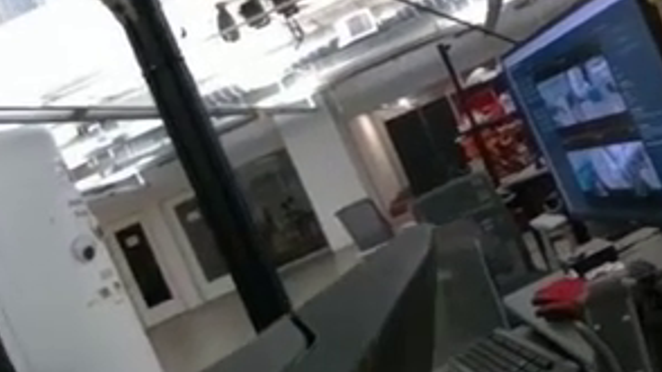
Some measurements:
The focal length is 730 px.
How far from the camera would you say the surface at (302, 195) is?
Approximately 5.67 m

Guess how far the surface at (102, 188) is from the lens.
Approximately 5.69 m

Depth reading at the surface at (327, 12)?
Approximately 5.50 m

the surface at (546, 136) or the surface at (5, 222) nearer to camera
The surface at (546, 136)

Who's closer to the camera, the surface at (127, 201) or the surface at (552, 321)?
The surface at (552, 321)

